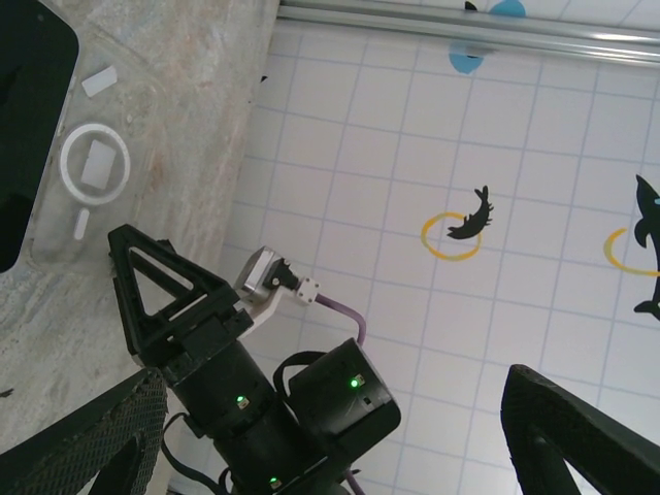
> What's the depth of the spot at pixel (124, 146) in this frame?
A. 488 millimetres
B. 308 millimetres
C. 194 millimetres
B.
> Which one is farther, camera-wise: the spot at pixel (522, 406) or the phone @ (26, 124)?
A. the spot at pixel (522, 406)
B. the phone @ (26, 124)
B.
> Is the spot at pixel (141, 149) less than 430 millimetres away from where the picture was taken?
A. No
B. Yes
B.
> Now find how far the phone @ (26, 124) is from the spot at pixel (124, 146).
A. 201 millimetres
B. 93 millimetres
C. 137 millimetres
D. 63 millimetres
B.
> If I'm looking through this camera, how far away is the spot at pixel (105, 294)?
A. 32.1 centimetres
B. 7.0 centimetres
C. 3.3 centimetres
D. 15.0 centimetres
A.
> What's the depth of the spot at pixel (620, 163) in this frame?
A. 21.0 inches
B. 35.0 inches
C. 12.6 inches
A.
